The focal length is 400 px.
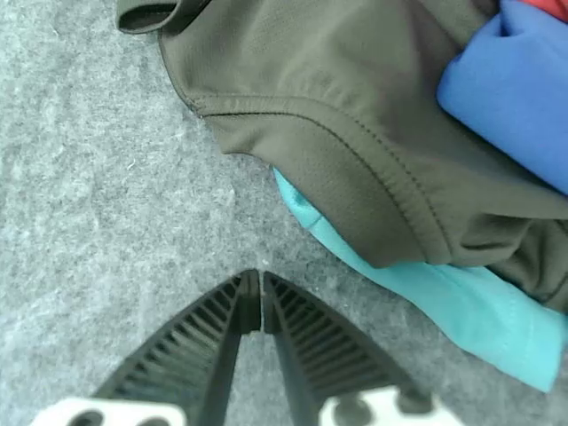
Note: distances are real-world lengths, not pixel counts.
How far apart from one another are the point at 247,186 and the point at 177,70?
0.166ft

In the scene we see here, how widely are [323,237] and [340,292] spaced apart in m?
0.023

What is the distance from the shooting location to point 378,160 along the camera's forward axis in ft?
0.360

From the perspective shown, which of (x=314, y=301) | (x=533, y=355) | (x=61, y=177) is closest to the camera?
(x=314, y=301)

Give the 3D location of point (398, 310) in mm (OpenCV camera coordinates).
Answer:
(44, 37, 153)

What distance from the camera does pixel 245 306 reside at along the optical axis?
0.118 meters

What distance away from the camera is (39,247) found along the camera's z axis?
0.501 feet

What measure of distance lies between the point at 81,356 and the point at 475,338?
0.140 metres

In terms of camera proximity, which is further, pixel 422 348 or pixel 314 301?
pixel 422 348

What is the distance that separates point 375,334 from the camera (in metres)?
0.150

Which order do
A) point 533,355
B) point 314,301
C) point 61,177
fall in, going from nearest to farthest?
point 314,301
point 533,355
point 61,177

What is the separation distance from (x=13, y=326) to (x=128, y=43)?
0.124m

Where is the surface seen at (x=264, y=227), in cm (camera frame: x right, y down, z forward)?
(-0.7, 0.6, 15.9)

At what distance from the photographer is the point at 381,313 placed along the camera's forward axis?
0.500 ft

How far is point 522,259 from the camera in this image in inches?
5.33

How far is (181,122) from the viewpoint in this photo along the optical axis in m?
0.169

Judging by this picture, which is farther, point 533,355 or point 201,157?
point 201,157

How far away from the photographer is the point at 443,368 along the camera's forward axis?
5.84 inches

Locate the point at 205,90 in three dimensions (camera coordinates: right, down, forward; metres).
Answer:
(-0.028, -0.044, 0.144)

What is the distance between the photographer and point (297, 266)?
15.6cm

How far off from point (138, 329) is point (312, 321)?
0.244ft

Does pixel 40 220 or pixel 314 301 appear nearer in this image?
pixel 314 301

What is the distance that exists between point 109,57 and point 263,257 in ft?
0.365
